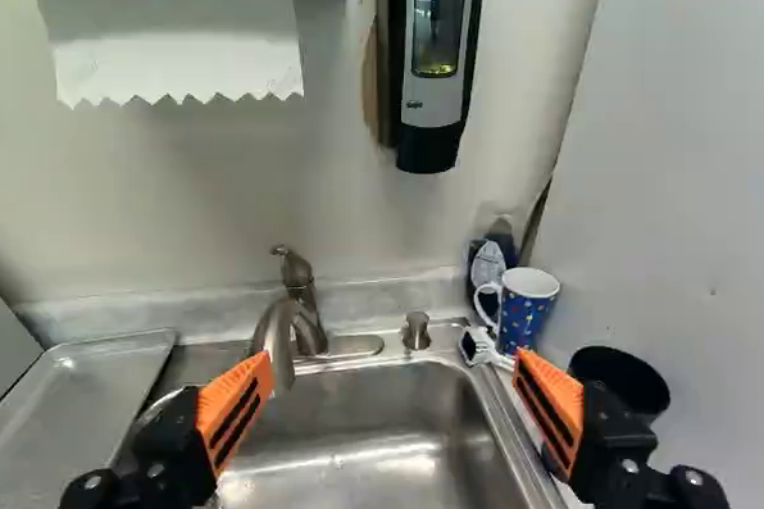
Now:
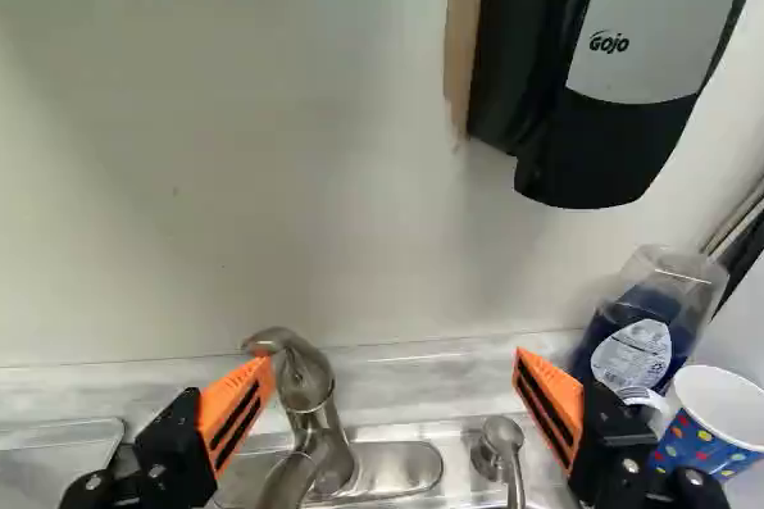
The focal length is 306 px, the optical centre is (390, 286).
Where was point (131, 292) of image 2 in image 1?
[190, 237]
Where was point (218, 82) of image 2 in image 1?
[251, 118]
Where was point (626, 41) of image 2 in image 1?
[421, 103]
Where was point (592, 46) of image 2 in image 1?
[408, 106]
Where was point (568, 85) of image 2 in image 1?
[402, 121]
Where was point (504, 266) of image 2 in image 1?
[414, 218]
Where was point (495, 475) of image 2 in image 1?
[414, 345]
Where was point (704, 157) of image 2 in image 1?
[512, 150]
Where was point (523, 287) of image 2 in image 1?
[428, 233]
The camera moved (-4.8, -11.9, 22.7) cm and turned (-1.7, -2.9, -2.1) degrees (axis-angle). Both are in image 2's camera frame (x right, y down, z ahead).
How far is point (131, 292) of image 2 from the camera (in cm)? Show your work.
In image 1: (190, 237)
Lens distortion: small
Corrected for the turn = (190, 237) rotated by (1.7, 2.9, 2.1) degrees = (212, 222)
Parallax in x = 212 − 131 = 81 px
Pixels from centre = 212 − 390 = -178 px
Depth = (focal length × move right − pixels from centre × move ahead) ÷ parallax = (306 × (-4.8) − (-178) × 22.7) ÷ 81 = (-1468.8 − (-4040.6)) ÷ 81 = 2571.8 ÷ 81 = 31.8 cm
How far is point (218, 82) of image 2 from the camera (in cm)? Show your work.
In image 1: (251, 118)
Lens distortion: small
Corrected for the turn = (251, 118) rotated by (1.7, 2.9, 2.1) degrees = (273, 105)
Parallax in x = 273 − 218 = 55 px
Pixels from centre = 273 − 390 = -117 px
Depth = (focal length × move right − pixels from centre × move ahead) ÷ parallax = (306 × (-4.8) − (-117) × 22.7) ÷ 55 = (-1468.8 − (-2655.9)) ÷ 55 = 1187.1 ÷ 55 = 21.6 cm
